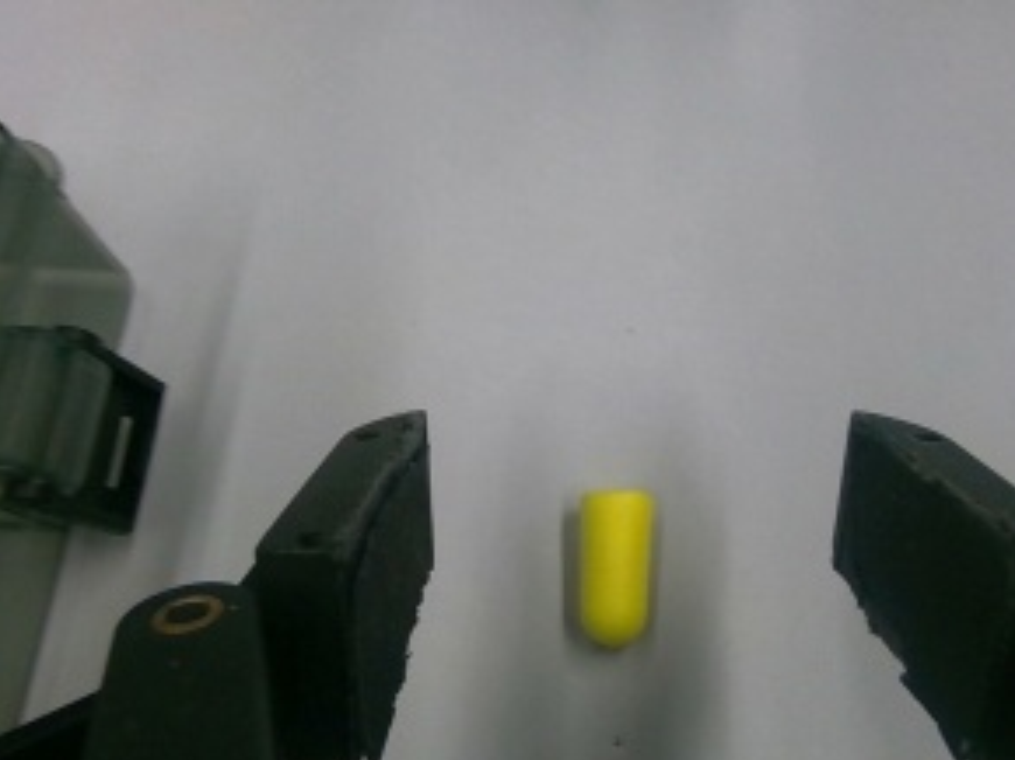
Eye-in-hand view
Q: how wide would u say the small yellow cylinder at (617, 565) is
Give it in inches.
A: 0.4 inches.
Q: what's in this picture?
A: A small yellow peg with one rounded end lies on a plain light grey surface between two open black gripper fingers, with part of a translucent case with a dark latch at the left edge.
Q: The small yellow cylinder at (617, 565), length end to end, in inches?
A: 1.0 inches.
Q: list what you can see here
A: Two black gripper fingers, a yellow round-ended peg, part of a translucent container with a dark latch, and a light grey surface.
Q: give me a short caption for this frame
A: Yellow peg between open gripper fingers
